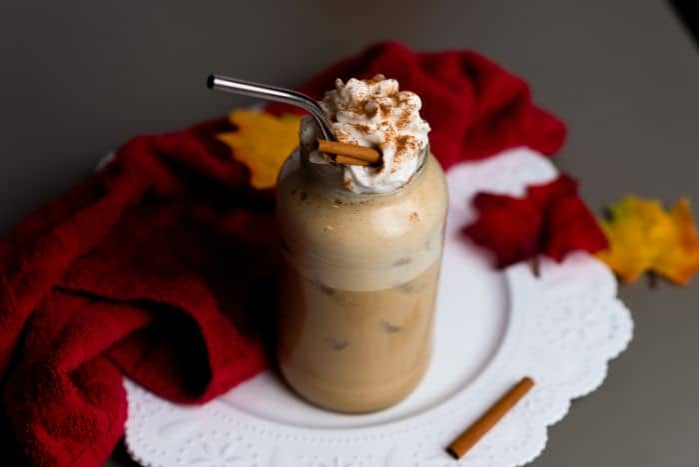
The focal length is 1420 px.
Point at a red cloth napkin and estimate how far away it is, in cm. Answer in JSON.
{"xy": [453, 100], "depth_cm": 84.6}
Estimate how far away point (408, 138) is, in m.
0.664
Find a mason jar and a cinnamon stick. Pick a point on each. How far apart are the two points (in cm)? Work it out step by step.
Mason jar: at (356, 283), depth: about 68.9 cm
Cinnamon stick: at (488, 419), depth: about 73.3 cm
Offset in the image plane: about 9.9 cm
Depth offset = 73.3 - 68.9 = 4.4 cm
Total distance = sqrt(offset in the image plane^2 + depth offset^2) = sqrt(9.9^2 + 4.4^2) = 10.8 cm
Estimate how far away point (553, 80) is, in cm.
97.9
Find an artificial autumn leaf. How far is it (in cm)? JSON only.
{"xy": [535, 223], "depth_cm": 83.5}
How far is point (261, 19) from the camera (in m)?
1.015
